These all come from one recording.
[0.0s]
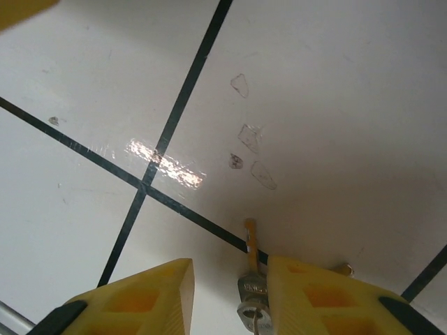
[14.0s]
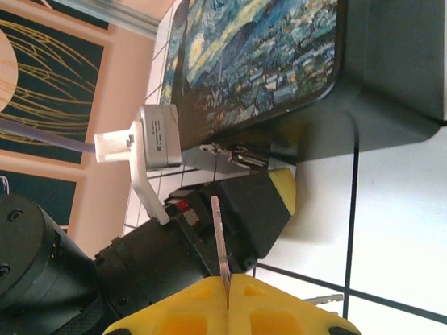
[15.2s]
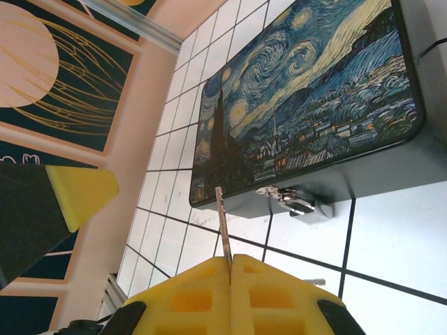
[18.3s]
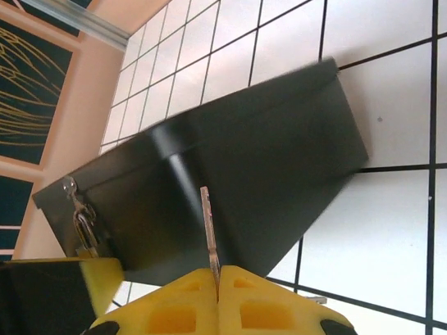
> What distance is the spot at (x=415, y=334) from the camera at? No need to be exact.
about 207 millimeters
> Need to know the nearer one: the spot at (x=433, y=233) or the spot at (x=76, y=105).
the spot at (x=433, y=233)
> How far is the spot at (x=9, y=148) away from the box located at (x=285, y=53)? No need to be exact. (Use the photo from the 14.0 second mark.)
about 724 millimeters
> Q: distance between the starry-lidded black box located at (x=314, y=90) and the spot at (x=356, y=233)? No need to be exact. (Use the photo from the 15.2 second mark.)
about 128 millimeters
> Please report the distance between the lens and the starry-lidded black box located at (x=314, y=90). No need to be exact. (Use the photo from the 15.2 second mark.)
about 207 millimeters
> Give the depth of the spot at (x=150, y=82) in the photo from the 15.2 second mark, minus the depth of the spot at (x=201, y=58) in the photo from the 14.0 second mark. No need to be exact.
580 millimeters
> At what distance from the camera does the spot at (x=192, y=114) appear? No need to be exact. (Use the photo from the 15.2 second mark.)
about 605 millimeters
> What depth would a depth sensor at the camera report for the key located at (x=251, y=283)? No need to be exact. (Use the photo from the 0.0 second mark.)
about 102 millimeters
